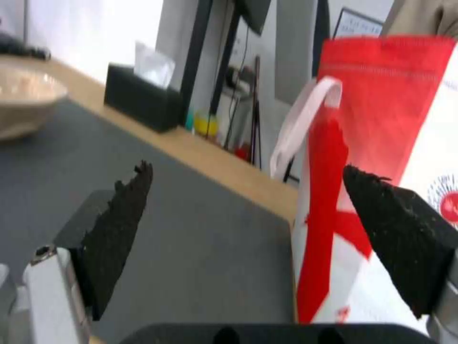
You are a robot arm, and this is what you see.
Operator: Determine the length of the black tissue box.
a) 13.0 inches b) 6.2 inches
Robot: a) 13.0 inches
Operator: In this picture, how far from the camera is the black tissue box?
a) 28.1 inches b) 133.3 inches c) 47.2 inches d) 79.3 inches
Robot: a) 28.1 inches
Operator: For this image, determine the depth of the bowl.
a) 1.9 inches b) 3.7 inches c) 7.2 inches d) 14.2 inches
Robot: d) 14.2 inches
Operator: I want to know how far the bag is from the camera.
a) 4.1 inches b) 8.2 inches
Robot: b) 8.2 inches
